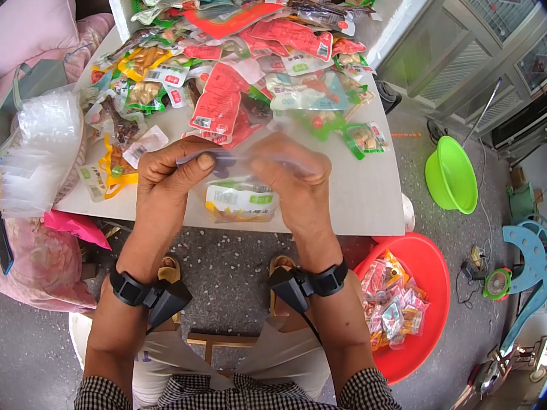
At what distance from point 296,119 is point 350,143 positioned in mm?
122

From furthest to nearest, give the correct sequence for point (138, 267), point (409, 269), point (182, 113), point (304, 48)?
point (409, 269) > point (182, 113) > point (304, 48) > point (138, 267)

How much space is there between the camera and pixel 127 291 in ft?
0.661

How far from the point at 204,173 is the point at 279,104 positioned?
219mm

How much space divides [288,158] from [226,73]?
0.257 m

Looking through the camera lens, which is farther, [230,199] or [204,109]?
[204,109]

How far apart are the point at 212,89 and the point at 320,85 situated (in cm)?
19.3

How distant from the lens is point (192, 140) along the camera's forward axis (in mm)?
201

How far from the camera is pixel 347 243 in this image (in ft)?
3.023

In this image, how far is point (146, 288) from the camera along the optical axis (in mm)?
221

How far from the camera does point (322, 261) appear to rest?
0.259 meters

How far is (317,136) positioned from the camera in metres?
0.407

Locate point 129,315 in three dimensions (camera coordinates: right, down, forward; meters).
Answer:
(-0.165, 0.133, 0.208)

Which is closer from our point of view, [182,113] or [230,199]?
[230,199]

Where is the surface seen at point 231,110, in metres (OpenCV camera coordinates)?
(-0.068, -0.158, 0.357)

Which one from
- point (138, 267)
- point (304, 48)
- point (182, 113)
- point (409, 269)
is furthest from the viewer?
point (409, 269)

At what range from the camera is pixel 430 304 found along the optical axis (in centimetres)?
86.8

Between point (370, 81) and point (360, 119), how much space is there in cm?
16.5

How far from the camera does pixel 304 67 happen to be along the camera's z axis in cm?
32.3

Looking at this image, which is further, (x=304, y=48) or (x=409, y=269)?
(x=409, y=269)

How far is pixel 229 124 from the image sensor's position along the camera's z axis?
35.9 centimetres

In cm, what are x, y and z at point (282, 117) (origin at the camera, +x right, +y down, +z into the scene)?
(2.0, -16.8, 41.9)

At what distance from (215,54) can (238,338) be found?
86.2 cm
